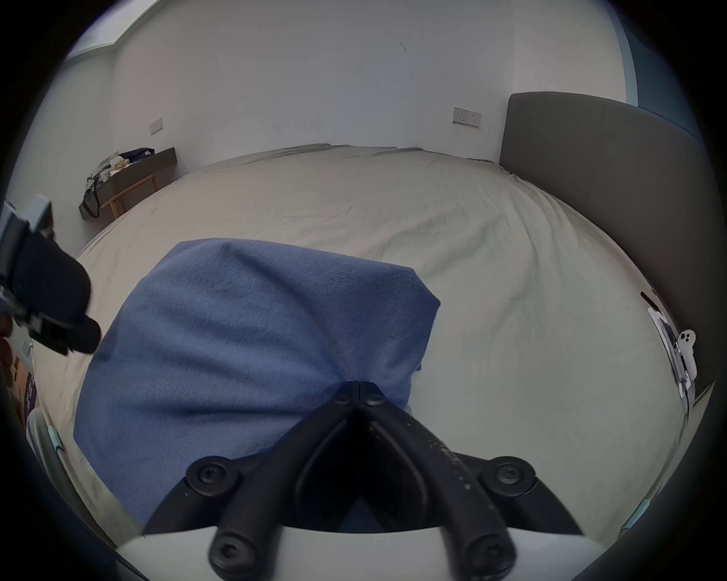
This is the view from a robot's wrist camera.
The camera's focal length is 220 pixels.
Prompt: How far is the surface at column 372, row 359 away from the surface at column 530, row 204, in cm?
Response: 59.8 cm

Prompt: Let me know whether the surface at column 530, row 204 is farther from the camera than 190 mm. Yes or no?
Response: yes

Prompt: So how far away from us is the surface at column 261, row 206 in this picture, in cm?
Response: 33.5 cm

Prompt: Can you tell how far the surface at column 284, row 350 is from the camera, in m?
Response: 0.106 m

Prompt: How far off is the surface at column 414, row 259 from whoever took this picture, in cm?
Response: 21.6 cm

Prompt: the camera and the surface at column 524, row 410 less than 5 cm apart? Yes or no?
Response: no

